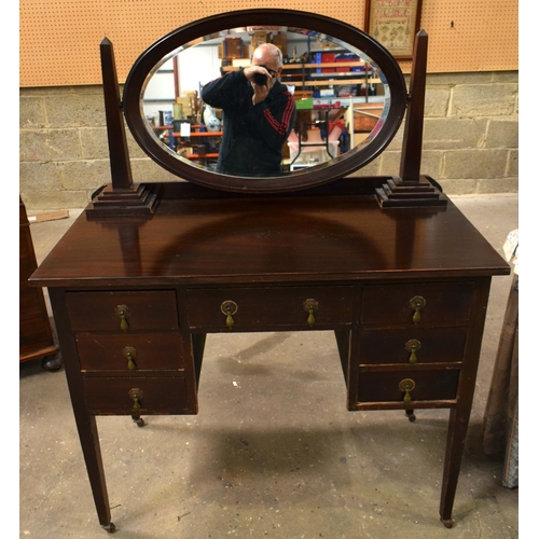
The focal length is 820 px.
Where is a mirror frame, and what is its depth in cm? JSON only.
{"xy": [265, 19], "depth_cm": 195.2}
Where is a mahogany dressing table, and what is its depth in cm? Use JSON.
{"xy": [267, 264], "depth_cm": 179.5}
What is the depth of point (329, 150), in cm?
211.3
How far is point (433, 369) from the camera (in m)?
1.907
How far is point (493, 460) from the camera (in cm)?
226.9
